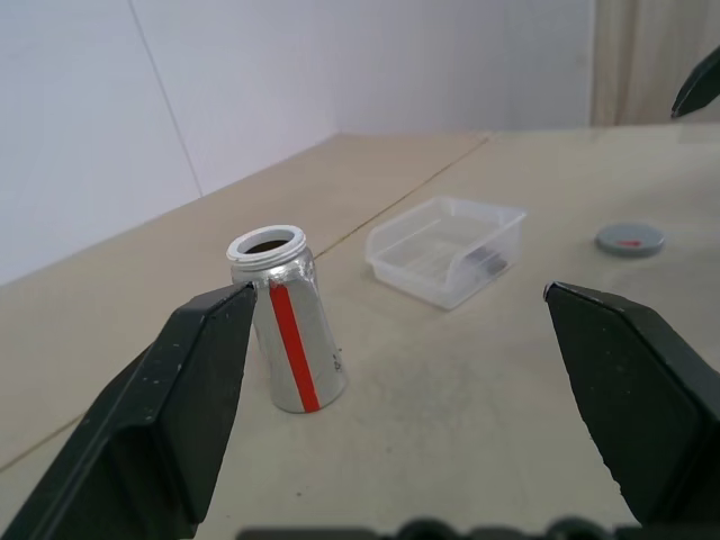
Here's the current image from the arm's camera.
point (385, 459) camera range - 24.9 cm
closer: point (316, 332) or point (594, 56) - point (316, 332)
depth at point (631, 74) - 97.6 cm
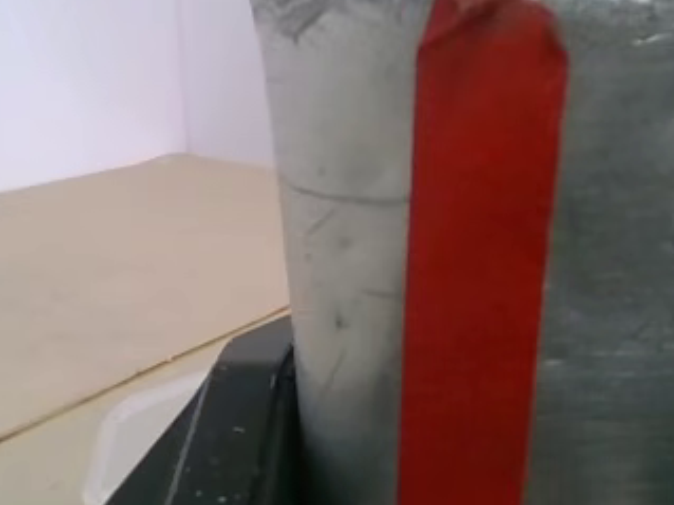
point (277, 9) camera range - 6.4 cm
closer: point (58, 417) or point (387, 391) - point (387, 391)
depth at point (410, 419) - 6.1 cm
